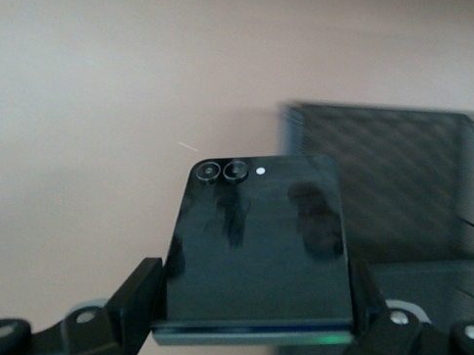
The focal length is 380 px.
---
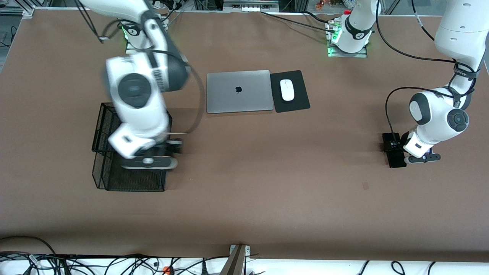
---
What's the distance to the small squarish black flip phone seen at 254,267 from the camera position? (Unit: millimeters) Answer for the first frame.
140 mm
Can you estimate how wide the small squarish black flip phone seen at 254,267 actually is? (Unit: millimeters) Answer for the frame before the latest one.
68 mm
